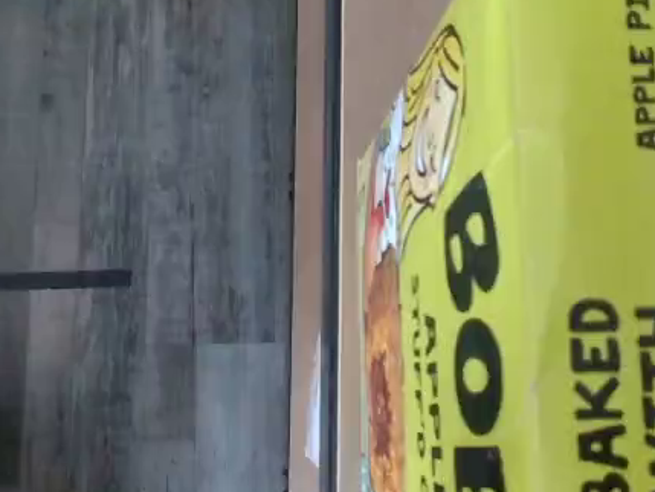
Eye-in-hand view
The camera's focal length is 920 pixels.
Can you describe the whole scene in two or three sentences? A yellow-green food box with bold black lettering, a cartoon figure with blond hair and a picture of a browned baked snack fills the right side of the view. It is on a tan surface with a dark strip running along it. Grey, wood-look flooring is visible on the left.
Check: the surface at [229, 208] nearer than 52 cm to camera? nope
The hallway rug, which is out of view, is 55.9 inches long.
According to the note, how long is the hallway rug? 55.9 inches
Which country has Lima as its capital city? Lima is the capital of Peru.
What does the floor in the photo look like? The floor is made of grey planks with a wood-grain look.
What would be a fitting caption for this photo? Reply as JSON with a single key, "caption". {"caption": "A bright yellow-green snack box on a tan surface above a grey plank floor"}
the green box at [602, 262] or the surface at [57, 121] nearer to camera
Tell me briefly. The green box at [602, 262], it seems.
